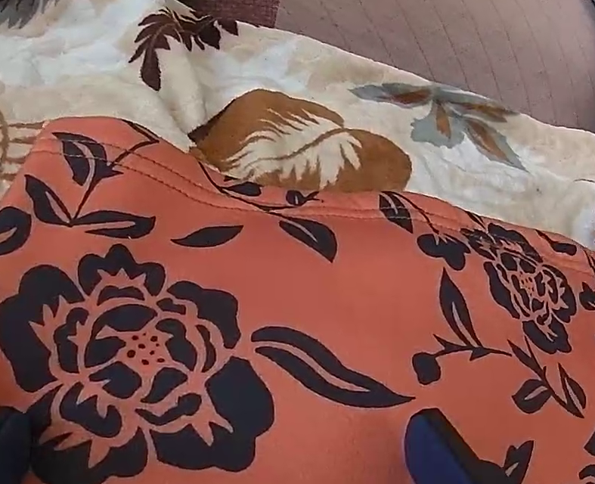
Input: So how far is the spot at pixel column 343, row 414 from the orange floral garment at column 292, row 404? Tell me briefly.
Output: I'd say 15mm.
